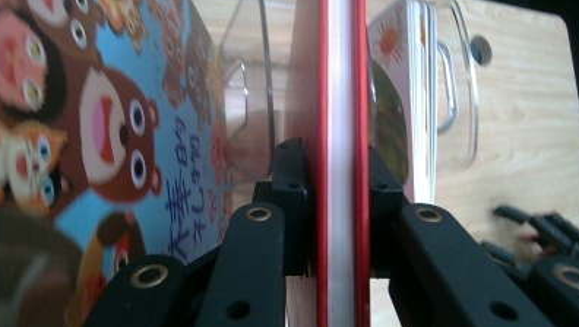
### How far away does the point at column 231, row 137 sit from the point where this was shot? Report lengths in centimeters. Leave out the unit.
31.7

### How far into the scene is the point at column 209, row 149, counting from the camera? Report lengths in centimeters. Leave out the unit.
22.9

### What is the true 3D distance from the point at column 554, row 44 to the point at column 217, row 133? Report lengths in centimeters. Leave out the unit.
64.7

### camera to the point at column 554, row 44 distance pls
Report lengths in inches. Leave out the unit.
22.2

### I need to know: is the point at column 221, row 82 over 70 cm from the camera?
No

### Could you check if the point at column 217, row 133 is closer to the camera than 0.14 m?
No

